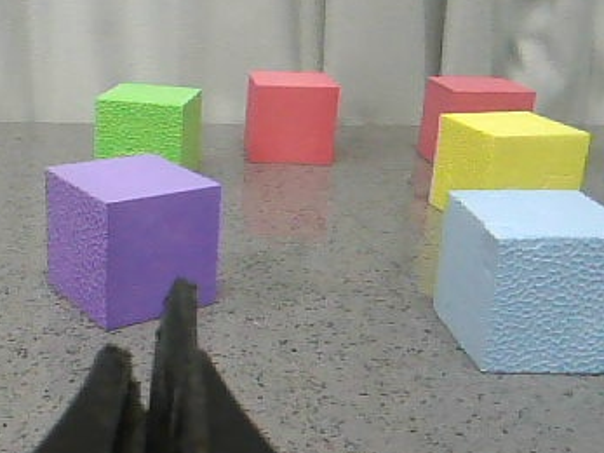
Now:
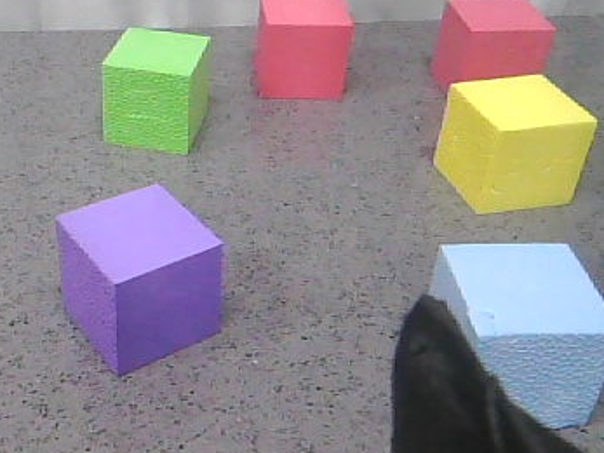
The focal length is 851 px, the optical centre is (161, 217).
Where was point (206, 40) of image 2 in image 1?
[198, 90]
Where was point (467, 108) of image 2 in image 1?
[459, 127]
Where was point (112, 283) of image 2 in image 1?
[103, 204]
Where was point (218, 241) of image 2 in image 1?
[216, 183]
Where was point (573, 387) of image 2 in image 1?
out of view
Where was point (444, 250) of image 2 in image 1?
[453, 195]
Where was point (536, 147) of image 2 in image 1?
[533, 158]
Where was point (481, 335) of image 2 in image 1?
[501, 239]
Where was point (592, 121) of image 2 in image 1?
[585, 133]
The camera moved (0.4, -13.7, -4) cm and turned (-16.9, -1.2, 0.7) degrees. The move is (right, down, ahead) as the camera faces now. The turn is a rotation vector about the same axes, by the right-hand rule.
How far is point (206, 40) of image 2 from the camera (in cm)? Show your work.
In image 1: (198, 90)
Lens distortion: small
Without the rotation = (198, 90) rotated by (16.9, 1.2, -0.7) degrees = (217, -188)
Shift in y = -188 − 40 = -228 px
Pixels from centre = -188 − 217 = -405 px
Depth = (focal length × move down − pixels from centre × move ahead) / shift = (851 × (-13.7) − (-405) × (-4)) / (-228) = (-11658.7 − 1620) / (-228) = -13278.7 / (-228) = 58.2 cm
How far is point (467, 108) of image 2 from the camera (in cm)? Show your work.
In image 1: (459, 127)
Lens distortion: small
Without the rotation = (459, 127) rotated by (16.9, 1.2, -0.7) degrees = (502, -149)
Shift in y = -149 − 108 = -257 px
Pixels from centre = -149 − 217 = -366 px
Depth = (focal length × move down − pixels from centre × move ahead) / shift = (851 × (-13.7) − (-366) × (-4)) / (-257) = (-11658.7 − 1464) / (-257) = -13122.7 / (-257) = 51.1 cm
